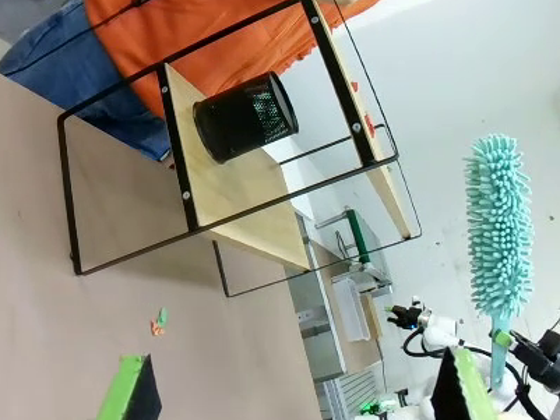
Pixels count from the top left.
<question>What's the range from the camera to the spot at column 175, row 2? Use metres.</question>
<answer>0.722 m.</answer>
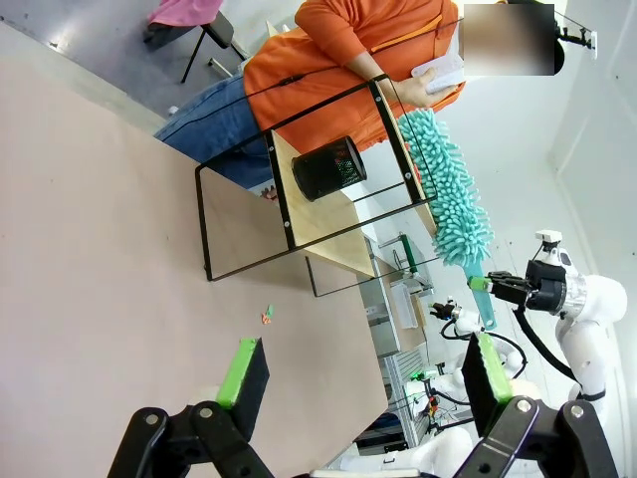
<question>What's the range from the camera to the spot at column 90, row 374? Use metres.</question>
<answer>0.314 m.</answer>
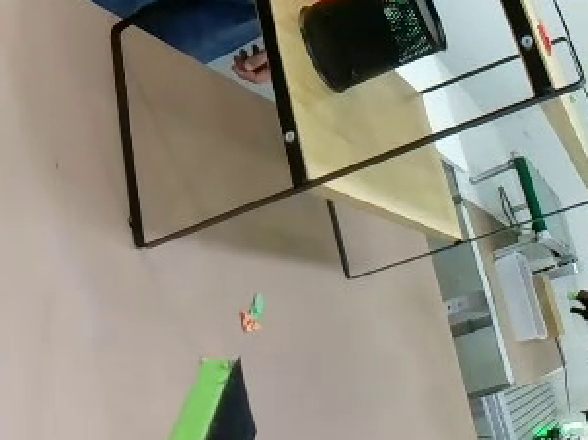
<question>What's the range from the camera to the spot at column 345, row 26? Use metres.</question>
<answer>0.605 m.</answer>
